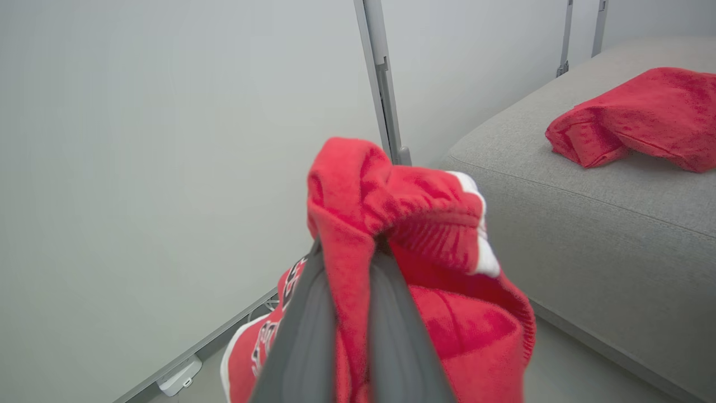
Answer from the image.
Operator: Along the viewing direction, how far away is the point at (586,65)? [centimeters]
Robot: 70.0 cm.
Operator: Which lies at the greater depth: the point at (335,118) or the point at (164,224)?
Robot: The point at (335,118).
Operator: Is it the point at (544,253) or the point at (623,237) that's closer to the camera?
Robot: The point at (623,237).
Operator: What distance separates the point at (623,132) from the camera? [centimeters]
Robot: 33.4 cm.
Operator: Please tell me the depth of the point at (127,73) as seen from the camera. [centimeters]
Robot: 41.2 cm.
